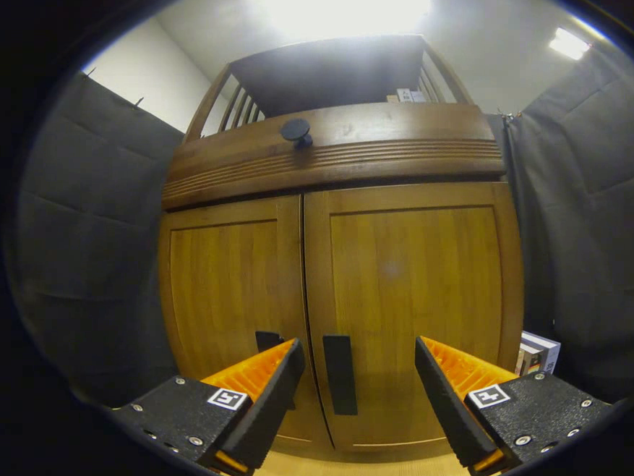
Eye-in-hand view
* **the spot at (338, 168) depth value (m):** 0.28
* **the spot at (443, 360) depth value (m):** 0.10
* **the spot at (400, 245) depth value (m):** 0.25
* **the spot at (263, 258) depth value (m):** 0.30
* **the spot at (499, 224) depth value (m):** 0.21
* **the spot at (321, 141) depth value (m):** 0.30
